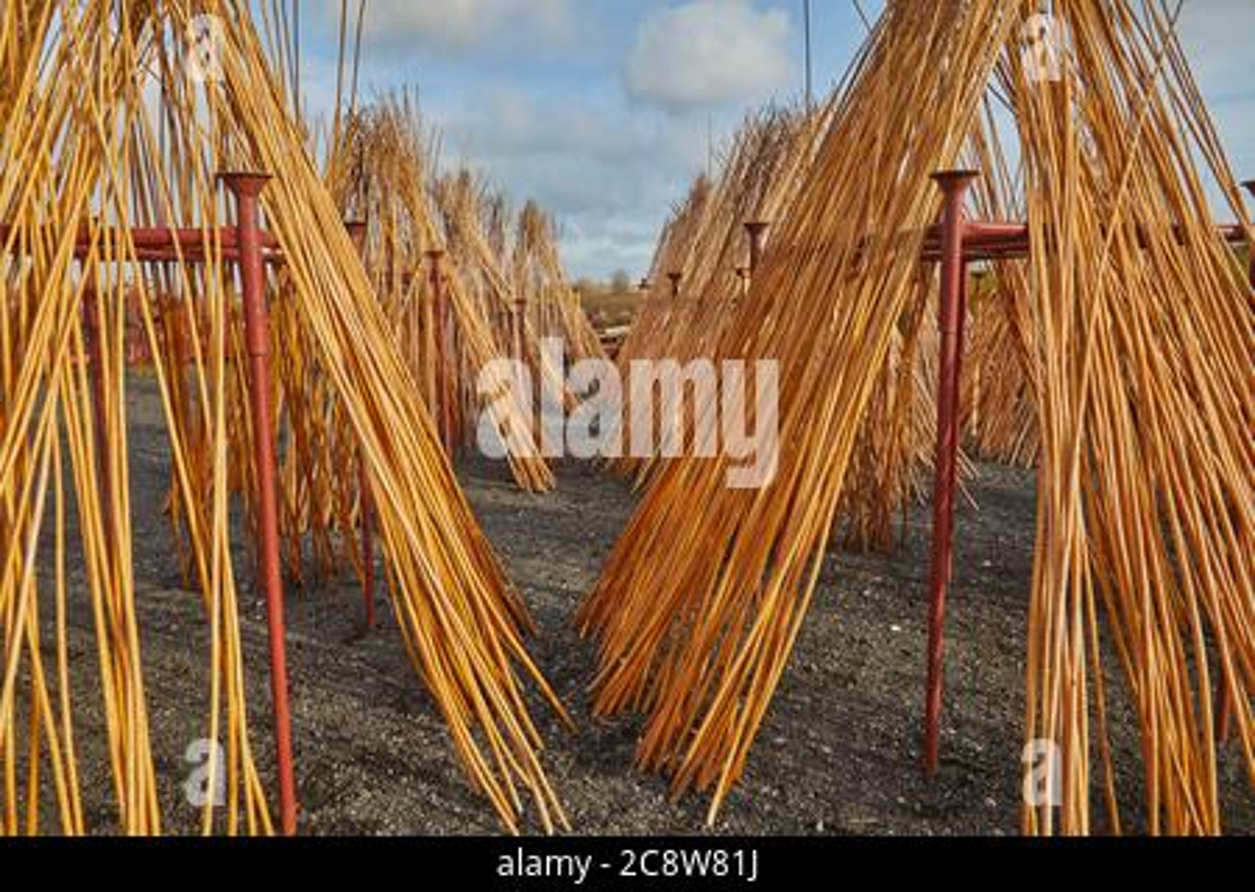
longest dimension the red painted post at x=266, y=475
[A] 216 centimeters [B] 122 centimeters
B
